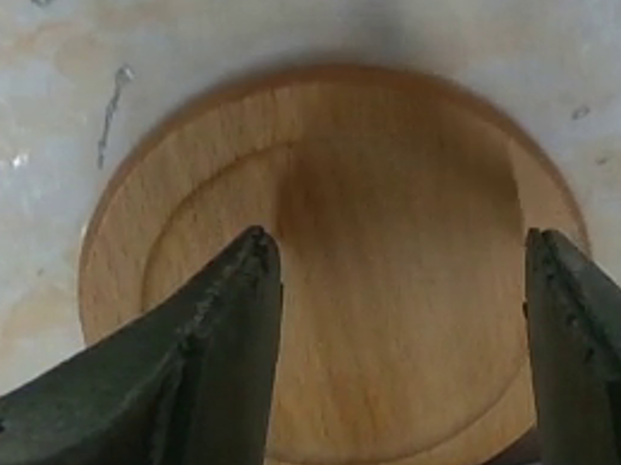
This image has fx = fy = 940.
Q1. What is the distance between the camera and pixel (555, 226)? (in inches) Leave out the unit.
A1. 6.2

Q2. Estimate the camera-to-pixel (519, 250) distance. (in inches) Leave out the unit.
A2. 6.3

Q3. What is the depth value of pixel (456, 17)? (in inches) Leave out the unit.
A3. 5.7

